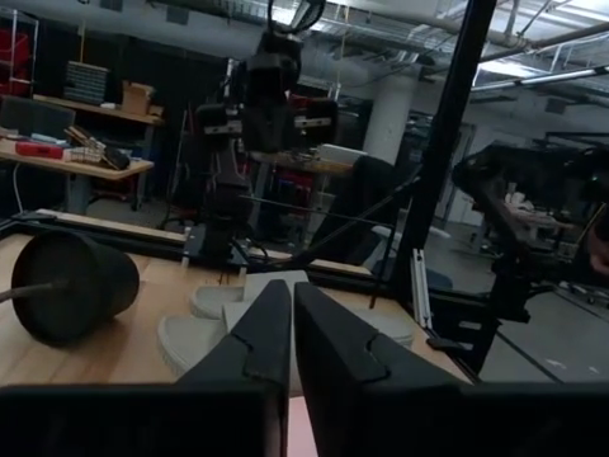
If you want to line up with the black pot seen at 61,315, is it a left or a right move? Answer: left
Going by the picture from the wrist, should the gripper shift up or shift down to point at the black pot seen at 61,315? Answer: down
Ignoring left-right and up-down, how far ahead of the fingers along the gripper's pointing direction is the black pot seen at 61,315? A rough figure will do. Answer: about 29 cm
